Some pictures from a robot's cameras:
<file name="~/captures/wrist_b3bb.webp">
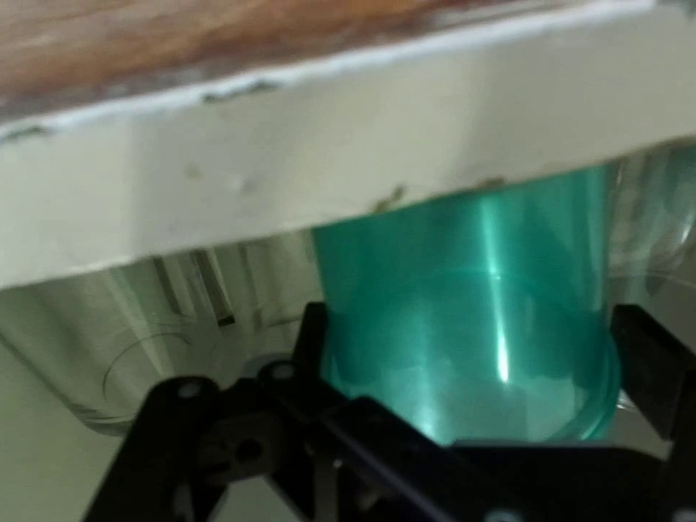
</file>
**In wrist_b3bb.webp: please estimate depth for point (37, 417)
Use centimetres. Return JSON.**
{"estimate_cm": 21.7}

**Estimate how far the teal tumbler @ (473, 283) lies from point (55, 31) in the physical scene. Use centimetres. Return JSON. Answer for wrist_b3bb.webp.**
{"estimate_cm": 11.0}

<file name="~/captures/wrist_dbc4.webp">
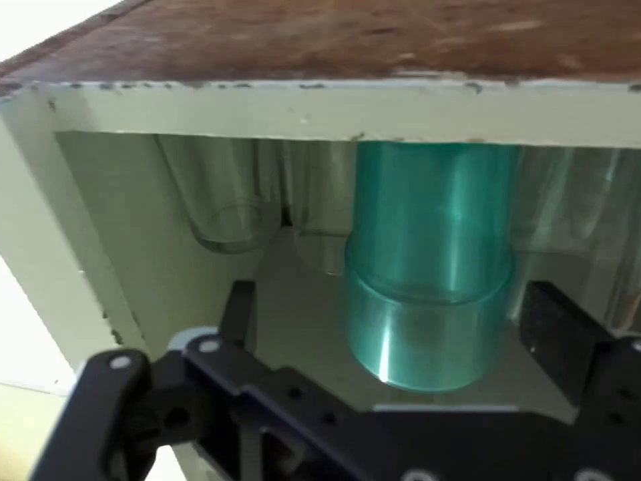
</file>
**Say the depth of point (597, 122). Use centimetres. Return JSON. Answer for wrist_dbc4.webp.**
{"estimate_cm": 15.8}

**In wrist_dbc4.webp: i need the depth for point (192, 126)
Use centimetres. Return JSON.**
{"estimate_cm": 18.9}

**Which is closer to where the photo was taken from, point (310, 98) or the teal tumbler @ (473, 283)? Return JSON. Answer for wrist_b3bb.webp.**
{"estimate": "point (310, 98)"}

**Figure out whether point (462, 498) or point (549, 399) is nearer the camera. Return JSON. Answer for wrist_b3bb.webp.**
{"estimate": "point (462, 498)"}

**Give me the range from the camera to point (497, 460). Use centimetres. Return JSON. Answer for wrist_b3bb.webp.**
{"estimate_cm": 9.0}

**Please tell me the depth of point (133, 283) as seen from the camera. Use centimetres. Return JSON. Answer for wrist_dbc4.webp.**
{"estimate_cm": 30.7}

